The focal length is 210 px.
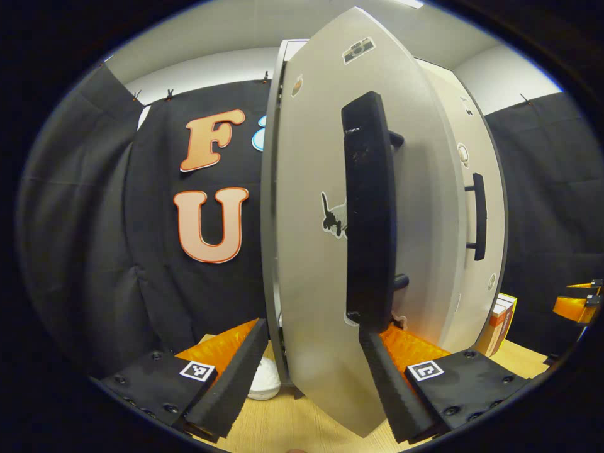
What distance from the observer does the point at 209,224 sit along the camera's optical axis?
740 millimetres

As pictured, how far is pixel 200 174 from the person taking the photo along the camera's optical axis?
2.413 ft

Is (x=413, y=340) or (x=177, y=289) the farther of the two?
(x=177, y=289)

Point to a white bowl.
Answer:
(261, 380)

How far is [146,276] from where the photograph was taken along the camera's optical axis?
631 mm

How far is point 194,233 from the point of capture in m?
0.734

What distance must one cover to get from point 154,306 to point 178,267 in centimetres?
23.7

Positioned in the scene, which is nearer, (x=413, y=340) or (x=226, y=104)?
(x=413, y=340)

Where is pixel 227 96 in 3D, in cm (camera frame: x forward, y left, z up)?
(76.2, 38.5, 74.1)

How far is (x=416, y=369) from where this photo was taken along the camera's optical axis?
0.058 metres

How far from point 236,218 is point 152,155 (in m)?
0.566

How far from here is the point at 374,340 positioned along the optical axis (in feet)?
0.331

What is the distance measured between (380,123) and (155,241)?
2.952 feet

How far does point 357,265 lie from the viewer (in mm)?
115

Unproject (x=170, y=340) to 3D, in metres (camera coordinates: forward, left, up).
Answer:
(0.608, 0.594, -0.564)

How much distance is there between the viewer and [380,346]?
0.092m

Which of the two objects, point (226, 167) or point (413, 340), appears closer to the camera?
point (413, 340)

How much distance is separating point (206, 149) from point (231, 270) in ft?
1.919
